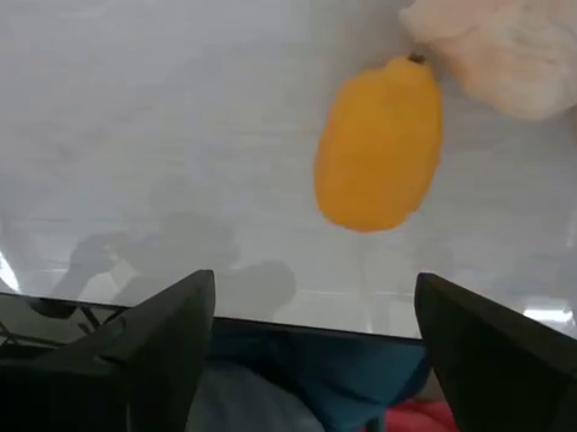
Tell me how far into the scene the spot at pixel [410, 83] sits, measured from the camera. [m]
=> Estimated at 0.137 m.
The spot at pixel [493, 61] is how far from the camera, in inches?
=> Depth: 4.9 in.
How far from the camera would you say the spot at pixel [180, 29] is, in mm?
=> The camera is 179 mm from the spot at pixel [180, 29].
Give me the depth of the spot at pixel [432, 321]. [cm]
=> Looks like 9.6 cm.
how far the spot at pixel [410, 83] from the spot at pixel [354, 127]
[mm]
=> Around 24 mm.
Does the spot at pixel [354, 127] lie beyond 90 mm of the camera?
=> yes
